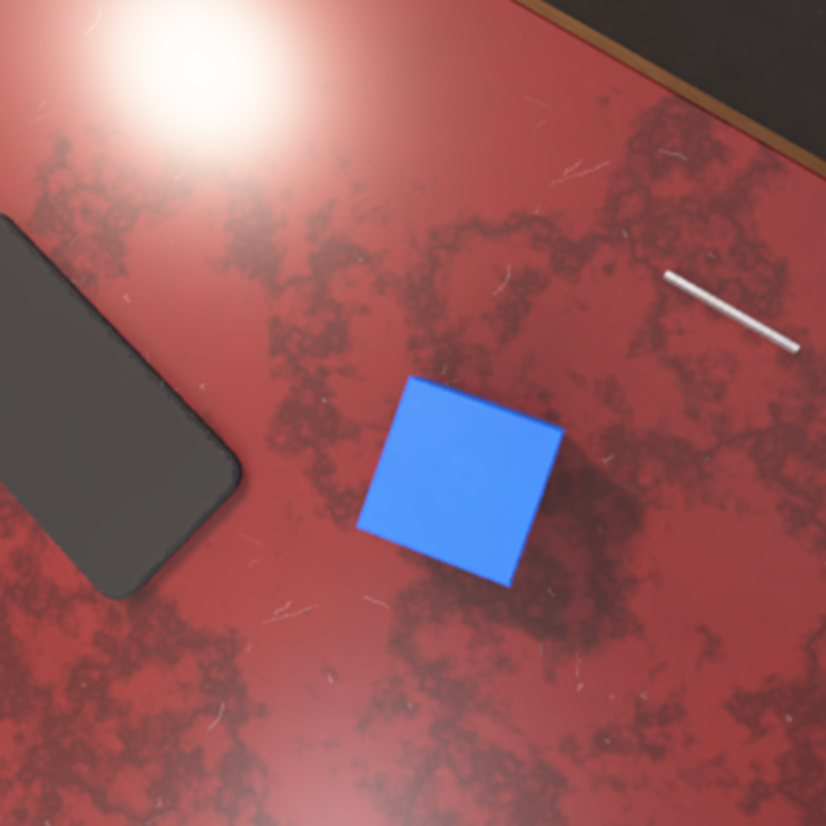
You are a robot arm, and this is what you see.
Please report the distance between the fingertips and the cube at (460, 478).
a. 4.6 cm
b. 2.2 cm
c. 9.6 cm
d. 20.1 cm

d. 20.1 cm

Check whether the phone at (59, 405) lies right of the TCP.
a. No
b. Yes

a. No

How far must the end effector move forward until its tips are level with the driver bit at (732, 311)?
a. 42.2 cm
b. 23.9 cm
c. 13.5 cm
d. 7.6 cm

b. 23.9 cm

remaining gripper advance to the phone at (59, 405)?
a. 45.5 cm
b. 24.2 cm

b. 24.2 cm

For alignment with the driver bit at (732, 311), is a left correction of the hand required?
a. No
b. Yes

a. No

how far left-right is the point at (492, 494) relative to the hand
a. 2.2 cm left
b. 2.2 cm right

b. 2.2 cm right

